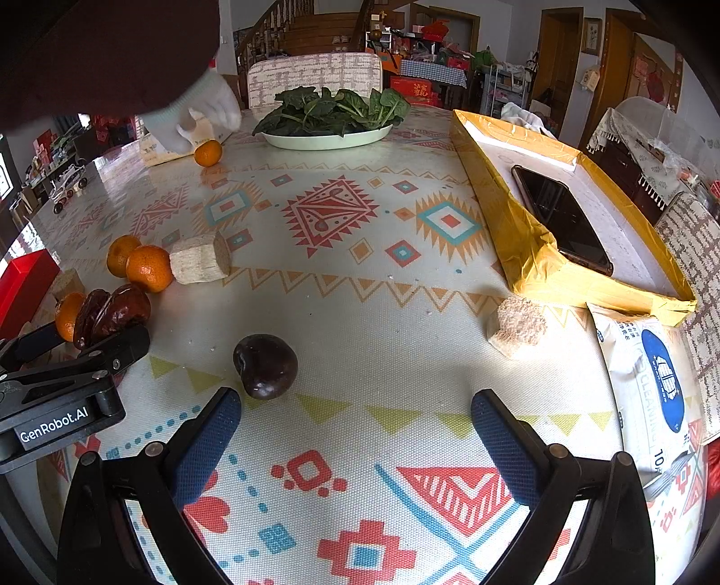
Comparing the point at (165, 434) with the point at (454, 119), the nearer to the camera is the point at (165, 434).
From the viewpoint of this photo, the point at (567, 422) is 0.101 m away.
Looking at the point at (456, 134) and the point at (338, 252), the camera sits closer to the point at (338, 252).
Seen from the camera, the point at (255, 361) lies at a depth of 0.102 m.
